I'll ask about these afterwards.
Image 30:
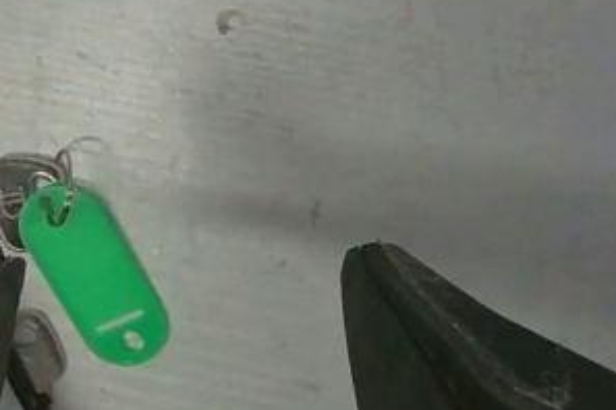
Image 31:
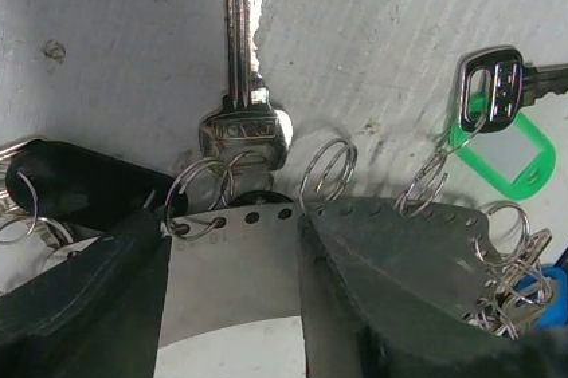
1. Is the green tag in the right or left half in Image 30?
left
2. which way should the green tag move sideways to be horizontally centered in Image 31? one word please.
left
